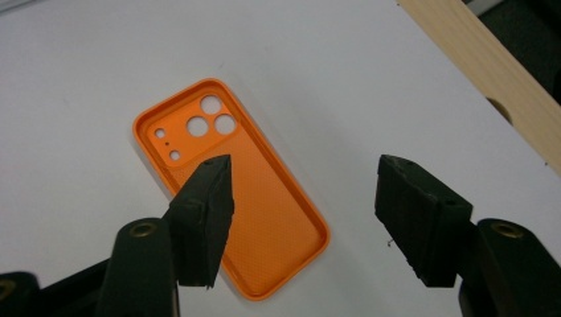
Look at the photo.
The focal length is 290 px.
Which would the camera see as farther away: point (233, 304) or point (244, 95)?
Point (244, 95).

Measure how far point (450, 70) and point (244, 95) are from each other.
Approximately 195 mm.

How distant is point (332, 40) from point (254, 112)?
Approximately 102 mm.

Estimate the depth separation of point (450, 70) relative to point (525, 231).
Approximately 204 mm.

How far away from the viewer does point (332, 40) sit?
Approximately 258 mm.

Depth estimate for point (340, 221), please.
Approximately 215 mm.

